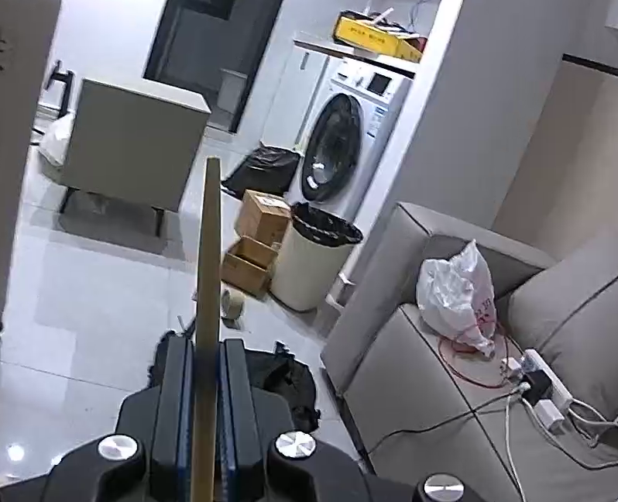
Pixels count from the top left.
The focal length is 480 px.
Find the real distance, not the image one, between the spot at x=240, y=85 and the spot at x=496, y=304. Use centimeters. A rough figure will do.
258 centimeters

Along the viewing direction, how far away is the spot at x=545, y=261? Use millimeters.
1234 millimeters

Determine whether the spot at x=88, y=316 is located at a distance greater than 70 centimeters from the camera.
yes

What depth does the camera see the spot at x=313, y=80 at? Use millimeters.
2697 millimeters

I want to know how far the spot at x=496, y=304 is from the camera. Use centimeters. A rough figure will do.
115 centimeters

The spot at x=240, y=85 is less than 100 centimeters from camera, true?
no

